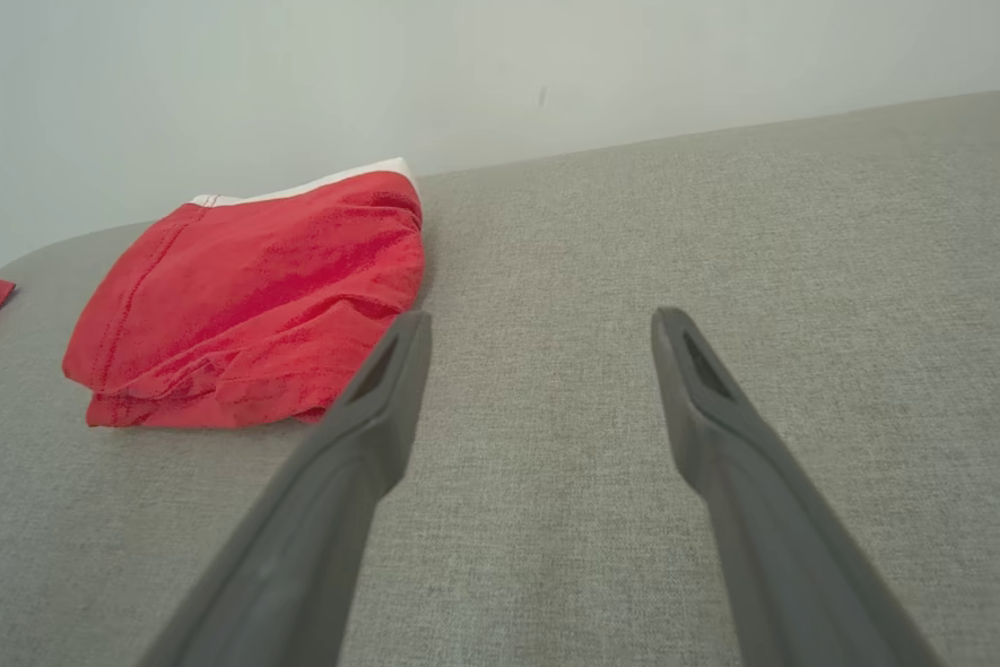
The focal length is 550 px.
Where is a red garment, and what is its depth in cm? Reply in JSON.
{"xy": [250, 299], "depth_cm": 27.8}
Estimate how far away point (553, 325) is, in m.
0.26
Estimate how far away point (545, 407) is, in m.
0.23
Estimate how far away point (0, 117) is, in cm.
65.6
